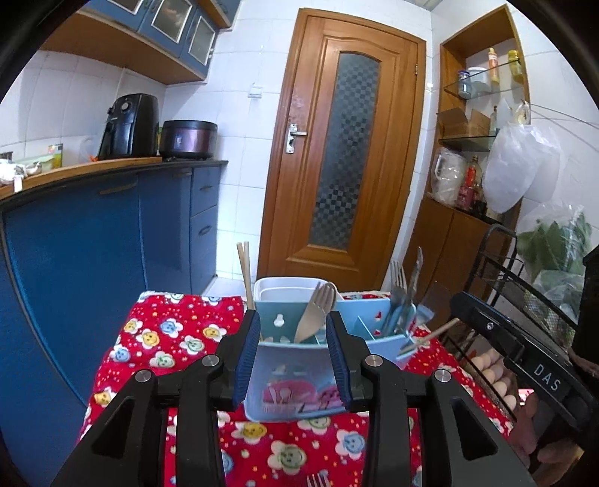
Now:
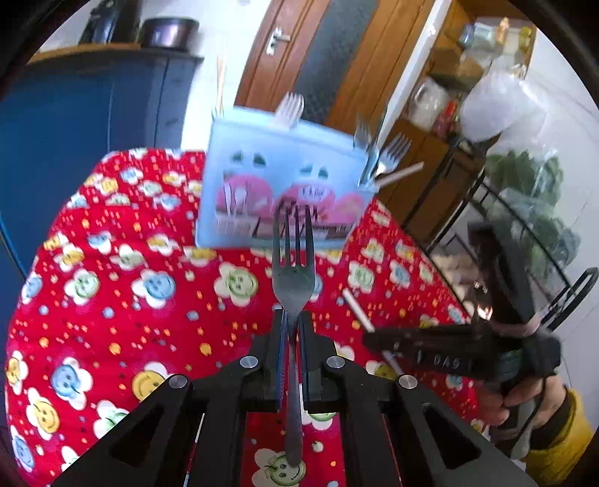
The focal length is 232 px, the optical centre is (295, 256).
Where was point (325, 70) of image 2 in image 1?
[346, 161]
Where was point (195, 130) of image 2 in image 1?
[229, 236]
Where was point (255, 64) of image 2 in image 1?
[277, 167]
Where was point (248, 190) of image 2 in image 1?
[292, 389]
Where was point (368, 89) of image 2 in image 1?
[390, 173]
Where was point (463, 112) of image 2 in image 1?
[485, 184]
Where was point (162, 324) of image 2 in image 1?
out of view
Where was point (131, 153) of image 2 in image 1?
[167, 297]
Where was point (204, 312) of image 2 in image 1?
[260, 480]
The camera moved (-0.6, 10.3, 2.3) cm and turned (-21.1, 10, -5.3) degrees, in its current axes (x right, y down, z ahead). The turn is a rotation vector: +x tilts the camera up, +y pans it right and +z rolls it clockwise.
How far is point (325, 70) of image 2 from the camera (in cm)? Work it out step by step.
Same point in image 1: (346, 161)
Lens distortion: too large to triangulate
Depth ~ 99.7 cm
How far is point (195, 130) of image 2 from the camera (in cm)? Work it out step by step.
Same point in image 1: (229, 236)
Lens distortion: too large to triangulate
Depth ~ 118.6 cm
